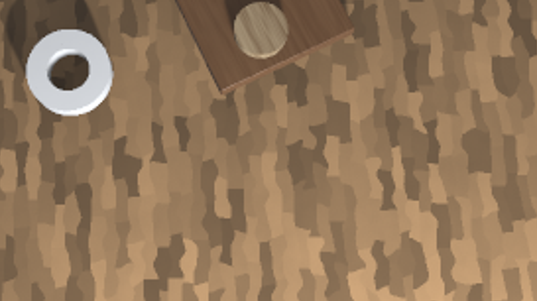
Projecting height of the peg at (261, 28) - 1.1 cm
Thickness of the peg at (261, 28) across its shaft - 4.0 cm
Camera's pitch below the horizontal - 81°
